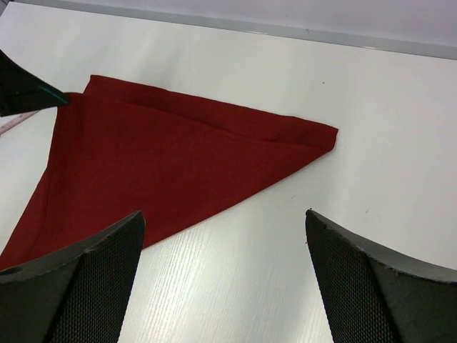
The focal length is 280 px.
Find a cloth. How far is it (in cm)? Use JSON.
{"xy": [178, 157], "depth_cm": 48.3}
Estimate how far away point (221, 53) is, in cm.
52.4
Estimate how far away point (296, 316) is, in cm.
38.2
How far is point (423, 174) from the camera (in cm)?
39.4
